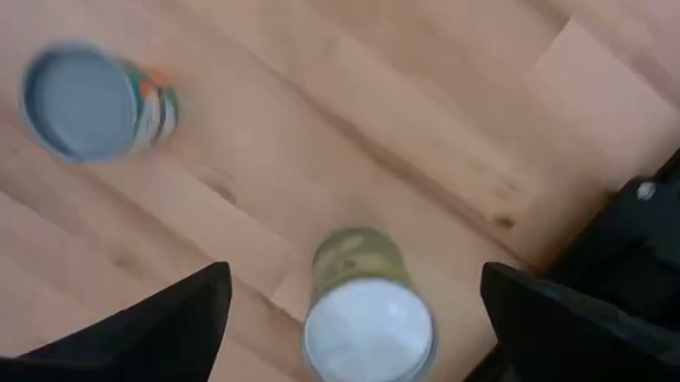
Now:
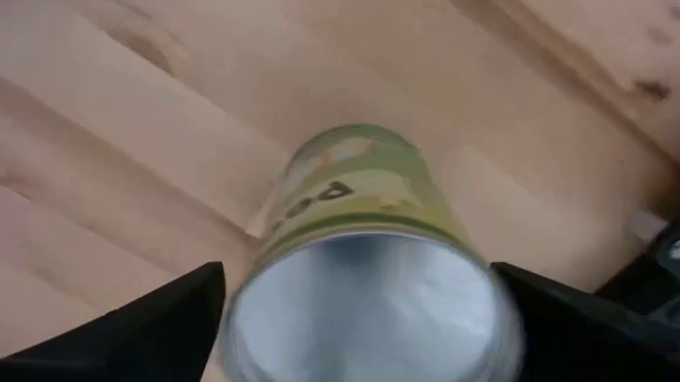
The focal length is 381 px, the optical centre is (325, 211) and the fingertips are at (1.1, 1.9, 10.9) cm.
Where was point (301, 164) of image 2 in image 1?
[325, 254]
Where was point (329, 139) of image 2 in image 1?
[338, 238]
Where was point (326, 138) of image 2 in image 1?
[336, 238]
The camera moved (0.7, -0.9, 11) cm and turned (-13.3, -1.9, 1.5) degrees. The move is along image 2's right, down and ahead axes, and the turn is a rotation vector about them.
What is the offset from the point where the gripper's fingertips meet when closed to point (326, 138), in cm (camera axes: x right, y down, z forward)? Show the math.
In image 1: (336, 238)
Lens distortion: too large to triangulate
Depth by eye ≈ 14.8 cm
Right of the camera = (x - centre x) * depth / focal length = (326 - 325) * 14.8 / 381 = 0.0 cm
Down from the camera = (y - centre y) * depth / focal length = (138 - 211) * 14.8 / 381 = -2.8 cm
Offset = (right, down, depth) - fingertips = (0.0, -2.8, 14.8) - (1.1, 1.9, 10.9) = (-1.1, -4.7, 3.9) cm
Between the fingers? no
